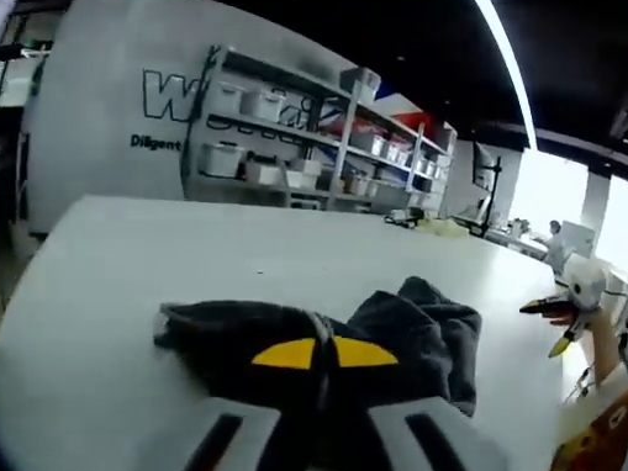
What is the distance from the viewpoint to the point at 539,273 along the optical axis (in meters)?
0.959

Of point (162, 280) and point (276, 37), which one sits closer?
point (162, 280)

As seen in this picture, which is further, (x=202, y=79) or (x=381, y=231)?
(x=202, y=79)

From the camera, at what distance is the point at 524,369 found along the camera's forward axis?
29.3 centimetres

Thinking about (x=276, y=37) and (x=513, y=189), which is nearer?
(x=276, y=37)

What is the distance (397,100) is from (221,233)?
4.799 metres

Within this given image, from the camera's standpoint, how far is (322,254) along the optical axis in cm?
71.1

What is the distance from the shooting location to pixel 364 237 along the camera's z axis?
3.271ft

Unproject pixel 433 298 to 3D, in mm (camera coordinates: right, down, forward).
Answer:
(240, 133, 475)

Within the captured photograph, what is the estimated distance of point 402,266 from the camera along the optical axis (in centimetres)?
74.4

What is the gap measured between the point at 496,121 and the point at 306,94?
428.4 cm

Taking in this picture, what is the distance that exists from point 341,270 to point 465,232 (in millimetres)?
1218

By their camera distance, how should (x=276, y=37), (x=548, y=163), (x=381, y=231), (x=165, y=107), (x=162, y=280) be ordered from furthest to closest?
(x=548, y=163) → (x=276, y=37) → (x=165, y=107) → (x=381, y=231) → (x=162, y=280)

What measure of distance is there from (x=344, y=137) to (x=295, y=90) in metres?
0.973

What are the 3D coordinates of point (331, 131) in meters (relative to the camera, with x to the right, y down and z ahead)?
(0.224, -1.443, 3.382)

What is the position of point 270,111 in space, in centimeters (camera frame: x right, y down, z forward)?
(-40.5, -109.8, 210.7)

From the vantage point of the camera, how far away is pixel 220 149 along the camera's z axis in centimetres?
206.2

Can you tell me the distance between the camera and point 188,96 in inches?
87.05

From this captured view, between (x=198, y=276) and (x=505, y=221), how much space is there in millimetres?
4226

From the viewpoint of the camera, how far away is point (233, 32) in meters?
2.181

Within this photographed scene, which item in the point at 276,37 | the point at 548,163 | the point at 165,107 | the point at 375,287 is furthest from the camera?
the point at 548,163

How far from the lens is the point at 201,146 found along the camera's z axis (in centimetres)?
214.4

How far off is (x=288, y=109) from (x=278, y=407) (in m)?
3.419
